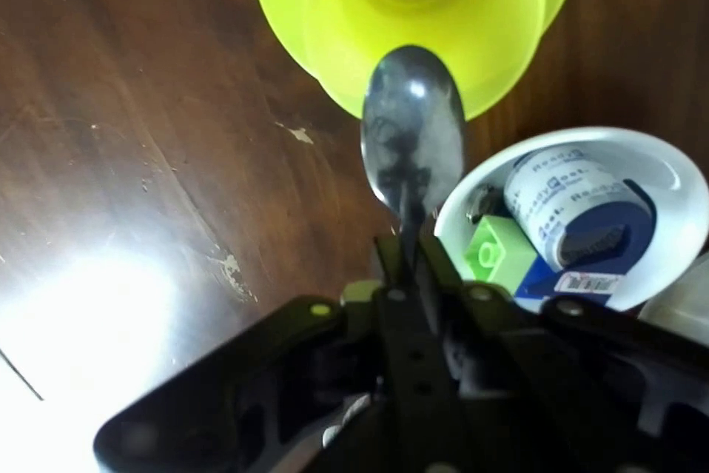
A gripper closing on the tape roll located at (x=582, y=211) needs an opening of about 0.052 metres.
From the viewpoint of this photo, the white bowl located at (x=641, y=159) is 0.270 metres away.
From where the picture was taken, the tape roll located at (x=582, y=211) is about 0.243 metres away.
